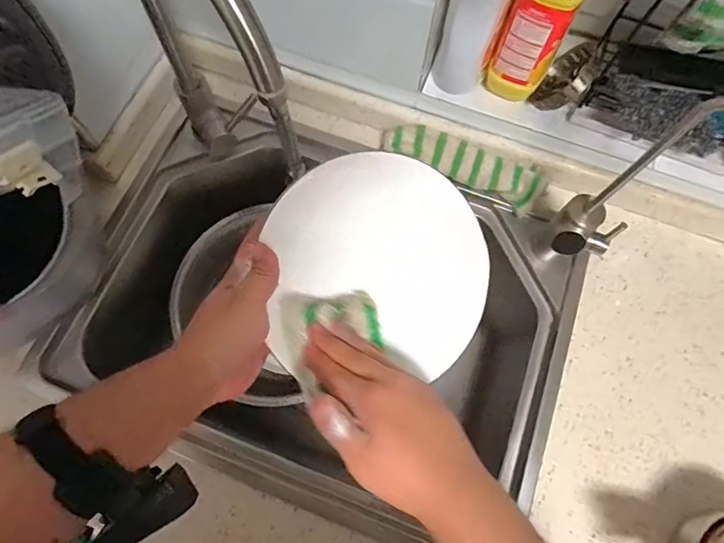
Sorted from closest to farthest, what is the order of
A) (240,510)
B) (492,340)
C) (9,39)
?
1. (9,39)
2. (240,510)
3. (492,340)

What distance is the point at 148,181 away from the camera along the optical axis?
2.076ft

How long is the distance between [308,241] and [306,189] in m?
0.042

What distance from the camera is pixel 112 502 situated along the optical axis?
314mm

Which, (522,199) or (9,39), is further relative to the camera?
(522,199)

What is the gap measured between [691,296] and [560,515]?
1.070 ft

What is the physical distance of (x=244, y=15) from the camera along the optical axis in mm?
321

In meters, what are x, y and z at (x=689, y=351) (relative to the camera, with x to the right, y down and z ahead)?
(0.406, 0.099, 0.577)

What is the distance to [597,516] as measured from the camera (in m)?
0.512

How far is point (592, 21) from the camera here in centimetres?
59.1

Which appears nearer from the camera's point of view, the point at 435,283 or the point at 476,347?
the point at 435,283

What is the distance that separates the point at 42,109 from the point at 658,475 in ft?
2.417

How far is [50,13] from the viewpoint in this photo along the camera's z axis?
46.7 centimetres

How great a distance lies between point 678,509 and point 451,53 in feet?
1.892

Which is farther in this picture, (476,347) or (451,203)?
(476,347)

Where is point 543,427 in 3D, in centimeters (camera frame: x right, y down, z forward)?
(20.8, 17.8, 53.1)

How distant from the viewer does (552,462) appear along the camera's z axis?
0.519 metres

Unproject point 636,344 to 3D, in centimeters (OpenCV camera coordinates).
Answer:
(34.1, 9.1, 57.7)

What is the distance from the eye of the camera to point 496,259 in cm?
71.1

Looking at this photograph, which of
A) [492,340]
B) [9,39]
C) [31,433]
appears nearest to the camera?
[31,433]

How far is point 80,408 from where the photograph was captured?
1.000ft

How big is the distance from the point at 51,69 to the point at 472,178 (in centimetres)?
47.6

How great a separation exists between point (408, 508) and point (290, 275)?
187mm
